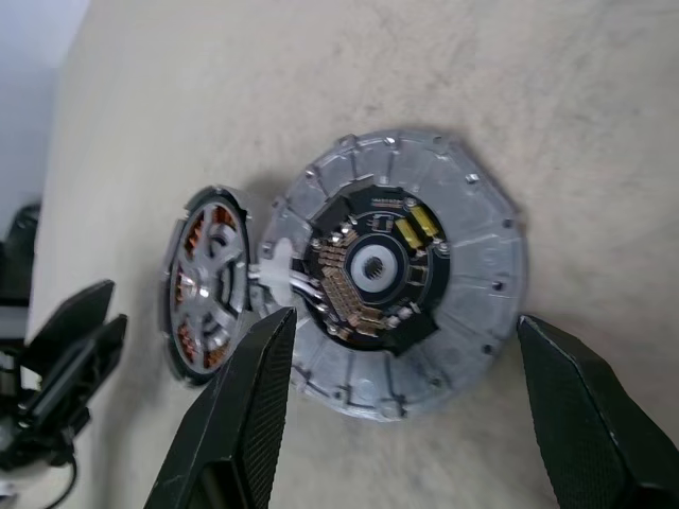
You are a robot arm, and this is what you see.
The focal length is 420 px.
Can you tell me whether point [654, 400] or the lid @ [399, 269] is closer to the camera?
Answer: Point [654, 400]
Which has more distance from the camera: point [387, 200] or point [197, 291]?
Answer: Point [197, 291]
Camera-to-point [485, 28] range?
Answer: 0.124 meters
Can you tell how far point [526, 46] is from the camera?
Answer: 0.113 meters
